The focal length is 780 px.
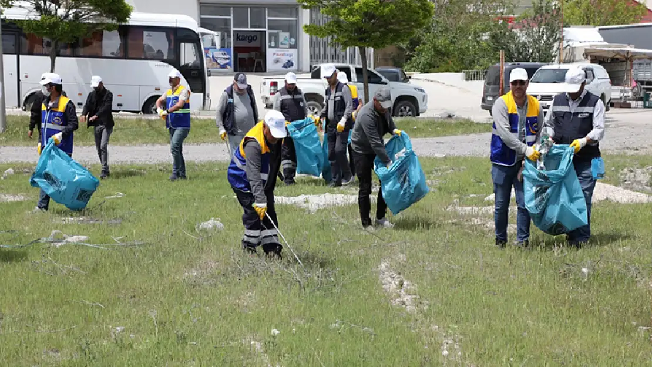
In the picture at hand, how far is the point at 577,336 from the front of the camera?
17.2ft

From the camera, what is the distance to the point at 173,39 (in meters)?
25.7

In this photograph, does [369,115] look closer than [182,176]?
Yes

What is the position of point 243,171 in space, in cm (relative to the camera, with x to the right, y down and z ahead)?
(-72, -10, 680)

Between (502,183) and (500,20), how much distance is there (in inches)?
1679

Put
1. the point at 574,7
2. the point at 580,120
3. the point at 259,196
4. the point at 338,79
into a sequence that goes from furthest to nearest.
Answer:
the point at 574,7 → the point at 338,79 → the point at 580,120 → the point at 259,196

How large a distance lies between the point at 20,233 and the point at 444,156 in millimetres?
10005

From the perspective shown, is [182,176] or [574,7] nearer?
[182,176]

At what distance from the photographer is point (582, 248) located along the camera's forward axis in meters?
7.55

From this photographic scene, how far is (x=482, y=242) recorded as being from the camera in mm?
8164

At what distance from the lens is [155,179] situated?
13422mm

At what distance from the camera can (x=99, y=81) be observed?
13250 millimetres

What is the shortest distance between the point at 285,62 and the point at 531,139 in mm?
32477

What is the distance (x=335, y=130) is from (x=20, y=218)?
15.9ft

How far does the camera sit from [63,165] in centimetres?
948

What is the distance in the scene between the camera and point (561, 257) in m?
7.22

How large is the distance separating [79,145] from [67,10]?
232 inches

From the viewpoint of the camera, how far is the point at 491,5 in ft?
164

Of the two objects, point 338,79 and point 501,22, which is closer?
point 338,79

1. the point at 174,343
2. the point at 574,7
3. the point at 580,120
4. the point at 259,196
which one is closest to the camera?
the point at 174,343

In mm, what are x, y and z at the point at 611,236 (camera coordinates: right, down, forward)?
(3026, 561, 8281)

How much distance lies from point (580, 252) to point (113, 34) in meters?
21.4

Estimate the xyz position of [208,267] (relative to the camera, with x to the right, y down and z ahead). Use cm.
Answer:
(-106, 76, 705)
